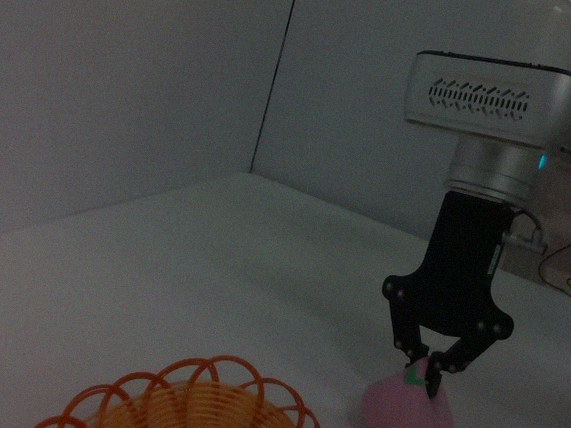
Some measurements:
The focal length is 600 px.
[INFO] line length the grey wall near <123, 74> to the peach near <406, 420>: 16 inches
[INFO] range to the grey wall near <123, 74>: 23 inches
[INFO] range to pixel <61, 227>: 23 inches
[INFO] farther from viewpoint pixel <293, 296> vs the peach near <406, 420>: Pixel <293, 296>
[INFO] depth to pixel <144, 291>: 20 inches
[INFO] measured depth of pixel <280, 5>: 31 inches
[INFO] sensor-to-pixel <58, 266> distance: 20 inches
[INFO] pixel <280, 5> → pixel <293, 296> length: 17 inches
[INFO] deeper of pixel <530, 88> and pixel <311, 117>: Pixel <311, 117>
